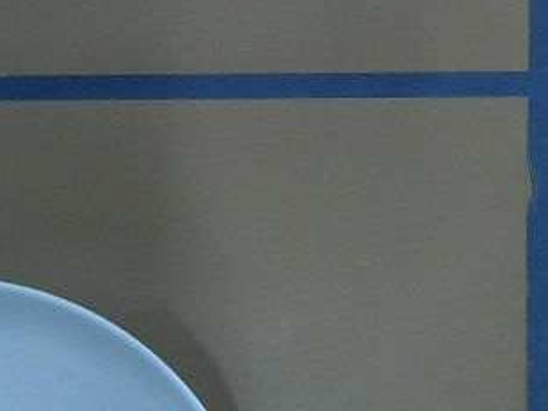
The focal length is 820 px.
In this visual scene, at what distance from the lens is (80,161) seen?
322mm

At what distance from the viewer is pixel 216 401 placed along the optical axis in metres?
0.34

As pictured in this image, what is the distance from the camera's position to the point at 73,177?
32.2cm

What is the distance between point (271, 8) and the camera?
0.32 m

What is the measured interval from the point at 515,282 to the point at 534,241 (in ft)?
0.06

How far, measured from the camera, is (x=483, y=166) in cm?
33.2

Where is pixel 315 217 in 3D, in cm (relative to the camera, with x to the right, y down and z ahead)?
(1.6, 0.5, 33.0)

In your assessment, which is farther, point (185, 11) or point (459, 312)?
point (459, 312)

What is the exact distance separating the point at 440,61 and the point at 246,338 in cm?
13.4

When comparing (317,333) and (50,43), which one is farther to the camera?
(317,333)

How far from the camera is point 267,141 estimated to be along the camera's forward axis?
12.80 inches

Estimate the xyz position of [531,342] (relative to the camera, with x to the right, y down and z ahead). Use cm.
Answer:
(10.1, 5.3, 34.2)

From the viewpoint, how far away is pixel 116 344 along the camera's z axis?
31.0cm

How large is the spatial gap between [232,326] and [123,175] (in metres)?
0.07

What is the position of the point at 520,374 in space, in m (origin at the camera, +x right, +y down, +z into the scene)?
(0.096, 0.066, 0.343)

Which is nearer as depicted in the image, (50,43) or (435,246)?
(50,43)

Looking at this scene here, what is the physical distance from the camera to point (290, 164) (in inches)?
12.87

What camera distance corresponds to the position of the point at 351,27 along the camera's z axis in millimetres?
321

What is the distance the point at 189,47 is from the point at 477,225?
0.437 feet

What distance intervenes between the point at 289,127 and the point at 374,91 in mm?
36

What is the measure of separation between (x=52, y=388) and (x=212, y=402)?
6.4 centimetres
